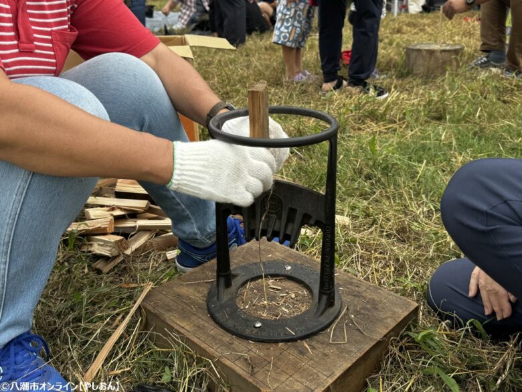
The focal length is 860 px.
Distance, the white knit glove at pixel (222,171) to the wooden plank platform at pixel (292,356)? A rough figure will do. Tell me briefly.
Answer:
Best guess: 0.3 metres.
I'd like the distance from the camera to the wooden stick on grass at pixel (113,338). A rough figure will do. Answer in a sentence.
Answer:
It's 1.5 metres away.
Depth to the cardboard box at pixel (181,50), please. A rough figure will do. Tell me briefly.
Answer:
Around 2.0 metres.
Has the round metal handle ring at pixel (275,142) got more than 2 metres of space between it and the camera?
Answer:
No
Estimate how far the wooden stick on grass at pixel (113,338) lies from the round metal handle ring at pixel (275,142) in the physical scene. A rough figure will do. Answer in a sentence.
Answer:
My estimate is 0.5 metres.
